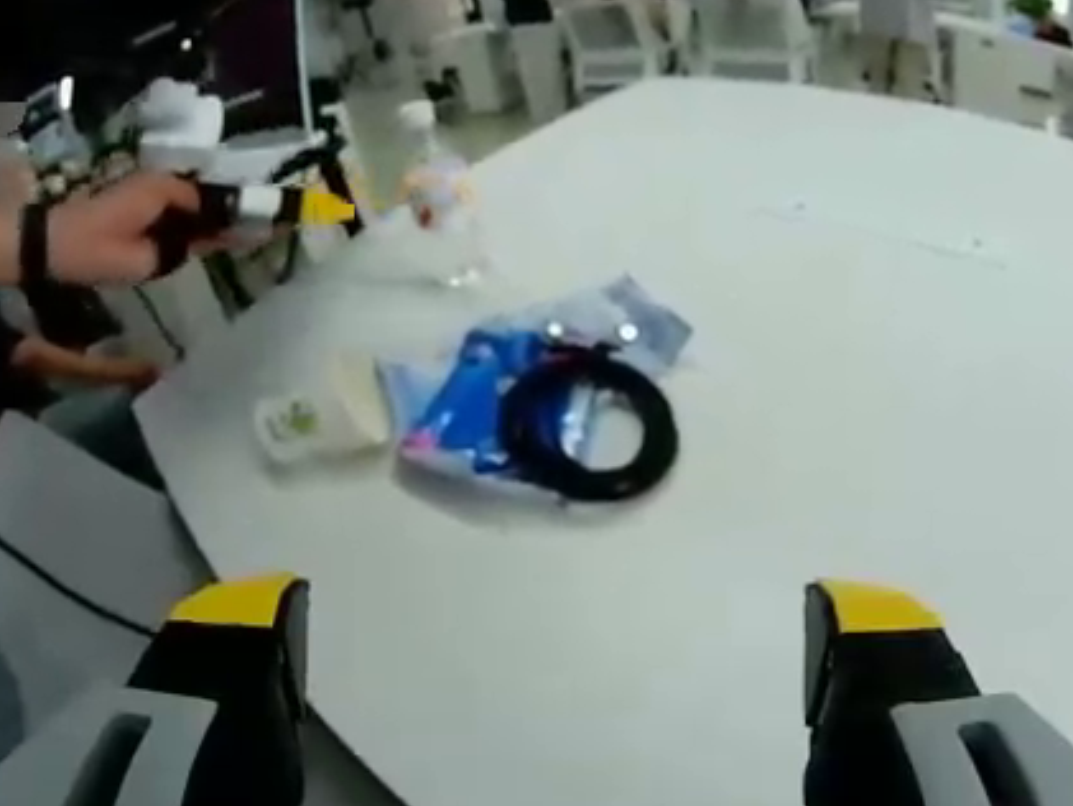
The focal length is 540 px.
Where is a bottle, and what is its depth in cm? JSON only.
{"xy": [434, 179], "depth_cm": 45.9}
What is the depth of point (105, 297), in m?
1.325
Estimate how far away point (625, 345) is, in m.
0.361
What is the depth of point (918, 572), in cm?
21.1
